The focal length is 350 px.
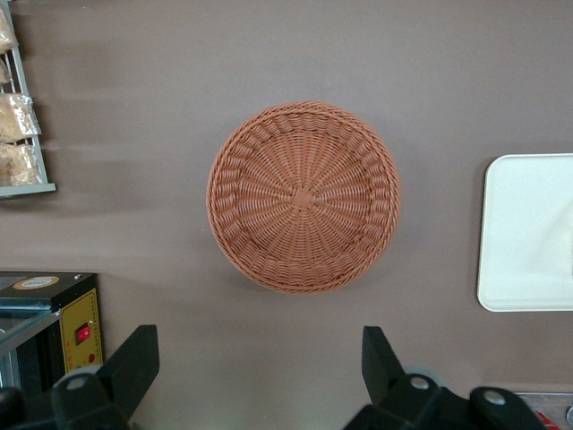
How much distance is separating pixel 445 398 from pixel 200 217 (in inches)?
20.79

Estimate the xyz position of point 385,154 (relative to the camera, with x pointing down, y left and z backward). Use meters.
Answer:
(-0.094, -0.140, -0.503)

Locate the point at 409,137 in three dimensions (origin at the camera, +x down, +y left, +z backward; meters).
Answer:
(-0.132, -0.193, -0.556)

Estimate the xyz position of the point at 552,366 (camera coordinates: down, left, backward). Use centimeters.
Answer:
(26.1, -46.8, -61.4)

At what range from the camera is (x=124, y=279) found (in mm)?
615

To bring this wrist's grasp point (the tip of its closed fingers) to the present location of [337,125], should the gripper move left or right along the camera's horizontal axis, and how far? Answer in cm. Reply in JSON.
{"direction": "right", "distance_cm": 8.5}

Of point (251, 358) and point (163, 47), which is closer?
point (163, 47)

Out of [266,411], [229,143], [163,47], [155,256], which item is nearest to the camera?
[229,143]

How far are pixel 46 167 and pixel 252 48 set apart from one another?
0.399 meters

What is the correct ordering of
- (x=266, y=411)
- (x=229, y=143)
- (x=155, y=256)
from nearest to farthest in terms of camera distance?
(x=229, y=143) → (x=155, y=256) → (x=266, y=411)

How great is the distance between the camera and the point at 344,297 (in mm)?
605

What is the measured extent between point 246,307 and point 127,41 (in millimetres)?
478

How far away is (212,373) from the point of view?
2.099ft

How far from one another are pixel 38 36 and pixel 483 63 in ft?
2.300

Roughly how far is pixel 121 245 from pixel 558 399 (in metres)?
0.825

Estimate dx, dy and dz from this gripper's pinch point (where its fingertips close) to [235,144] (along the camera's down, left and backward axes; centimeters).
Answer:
(-16.4, 6.8, -35.3)

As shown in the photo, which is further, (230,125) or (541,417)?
(541,417)

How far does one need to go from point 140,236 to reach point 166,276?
83 millimetres

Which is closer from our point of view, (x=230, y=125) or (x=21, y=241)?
(x=230, y=125)

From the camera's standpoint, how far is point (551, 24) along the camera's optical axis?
52.2cm

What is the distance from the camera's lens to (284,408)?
0.647m

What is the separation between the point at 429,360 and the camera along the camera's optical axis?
2.034 ft

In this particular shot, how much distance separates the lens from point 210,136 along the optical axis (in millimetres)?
566

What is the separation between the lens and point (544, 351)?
61.0cm

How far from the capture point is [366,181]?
554 mm

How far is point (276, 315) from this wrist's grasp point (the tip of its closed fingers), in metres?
0.467

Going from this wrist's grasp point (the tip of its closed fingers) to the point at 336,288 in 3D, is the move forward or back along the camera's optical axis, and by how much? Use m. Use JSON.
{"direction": "forward", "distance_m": 0.383}
